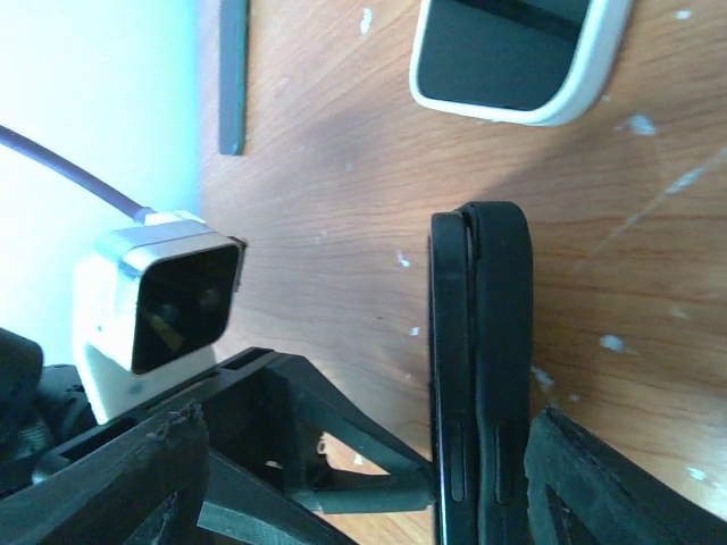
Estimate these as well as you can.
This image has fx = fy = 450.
**i need the depth for the spot at pixel <434, 285>
1) 5 cm
2) 3 cm
3) 17 cm
4) 9 cm**
4

**Please verify whether the lens is less than 20 cm from the spot at pixel <477, 319>.
1) No
2) Yes**
2

**Please compute the straight-line distance between the spot at pixel <394, 528> and the spot at pixel <442, 377>.
1) 15 cm
2) 32 cm**
1

**Which of the spot at pixel <674, 403> or the spot at pixel <394, 528> is the shorter distance from the camera?
1) the spot at pixel <394, 528>
2) the spot at pixel <674, 403>**
2

**how far away is the spot at pixel <692, 236> from the camera in this shot
1) 6 cm
2) 3 cm
3) 10 cm**
3

**Checking: how far is the spot at pixel <442, 377> from my camera right now?
1) 3 cm
2) 9 cm
3) 17 cm
4) 5 cm**
2

**The spot at pixel <557, 239> is how far from the camera?
1) 5 cm
2) 8 cm
3) 13 cm**
3

